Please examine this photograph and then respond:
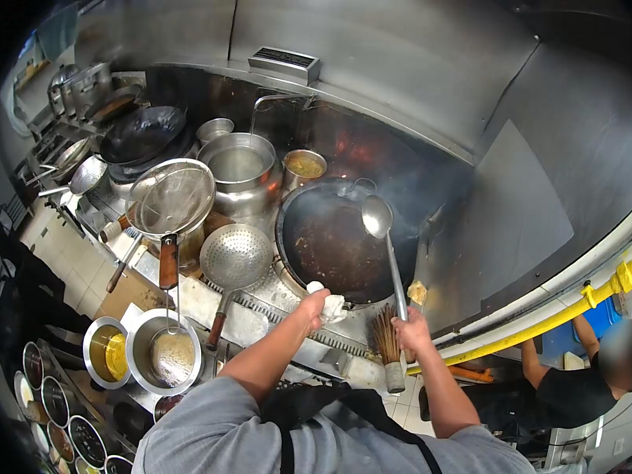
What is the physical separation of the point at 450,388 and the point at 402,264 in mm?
489

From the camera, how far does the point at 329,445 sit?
18.4 cm

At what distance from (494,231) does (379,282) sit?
1.264 feet

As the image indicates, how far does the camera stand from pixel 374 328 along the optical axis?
0.711 meters

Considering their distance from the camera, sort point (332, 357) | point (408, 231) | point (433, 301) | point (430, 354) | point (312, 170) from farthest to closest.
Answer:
point (312, 170)
point (408, 231)
point (433, 301)
point (332, 357)
point (430, 354)

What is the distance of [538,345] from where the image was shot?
72.1cm

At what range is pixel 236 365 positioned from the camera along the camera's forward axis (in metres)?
0.342

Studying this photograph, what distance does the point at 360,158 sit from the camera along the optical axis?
0.914m

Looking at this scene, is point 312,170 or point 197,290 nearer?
point 197,290

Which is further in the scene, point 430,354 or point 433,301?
point 433,301

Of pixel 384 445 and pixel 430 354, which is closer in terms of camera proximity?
pixel 384 445

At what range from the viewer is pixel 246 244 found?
80.4 cm

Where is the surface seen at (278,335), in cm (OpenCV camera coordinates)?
(-7.4, 18.6, 43.4)

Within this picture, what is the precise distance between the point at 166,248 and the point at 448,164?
925 millimetres

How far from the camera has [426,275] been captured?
0.849 m

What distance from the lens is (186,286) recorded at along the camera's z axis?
2.058 ft

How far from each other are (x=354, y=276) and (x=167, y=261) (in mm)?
518

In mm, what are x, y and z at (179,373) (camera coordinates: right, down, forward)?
(-699, 660, 931)

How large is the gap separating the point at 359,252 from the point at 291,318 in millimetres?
362

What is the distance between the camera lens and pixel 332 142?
3.049 ft

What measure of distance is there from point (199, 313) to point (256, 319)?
0.168 m

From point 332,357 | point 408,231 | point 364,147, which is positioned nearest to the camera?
point 332,357

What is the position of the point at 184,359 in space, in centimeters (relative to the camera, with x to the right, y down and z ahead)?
(-49.3, 43.3, 70.9)
